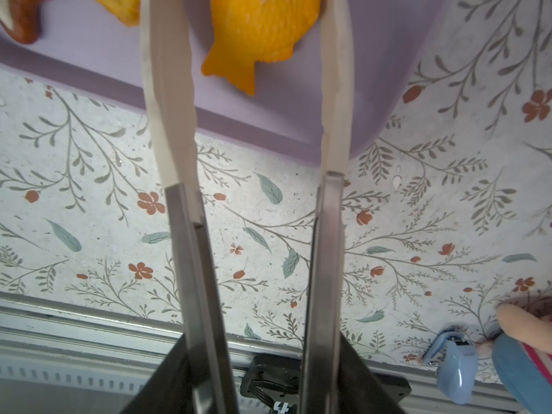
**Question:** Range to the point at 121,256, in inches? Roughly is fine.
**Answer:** 7 in.

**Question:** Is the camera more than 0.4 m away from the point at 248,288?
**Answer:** Nope.

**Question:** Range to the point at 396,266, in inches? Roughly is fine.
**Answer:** 8 in.

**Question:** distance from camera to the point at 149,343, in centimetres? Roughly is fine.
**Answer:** 23 cm.

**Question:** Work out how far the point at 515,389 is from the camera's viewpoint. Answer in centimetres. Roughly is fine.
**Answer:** 23 cm.

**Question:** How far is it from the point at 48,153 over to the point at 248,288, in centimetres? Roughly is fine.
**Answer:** 17 cm.

